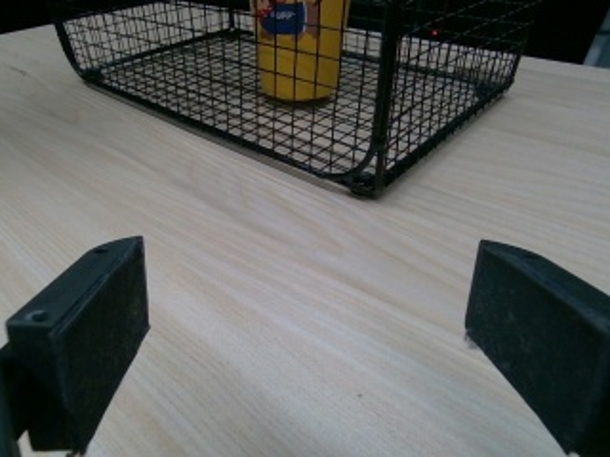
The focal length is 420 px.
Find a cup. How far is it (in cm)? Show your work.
Position in the image: (298, 23)
Edges: (258, 50), (340, 50)
Apparent size = 340 - 258 = 82 px
Actual size ≈ 5.9 cm
Depth = focal length · actual size / apparent size = 420 · 5.9 / 82 = 30.2 cm
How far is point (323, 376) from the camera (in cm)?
14.4
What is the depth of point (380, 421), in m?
0.131
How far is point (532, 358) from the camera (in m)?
0.074
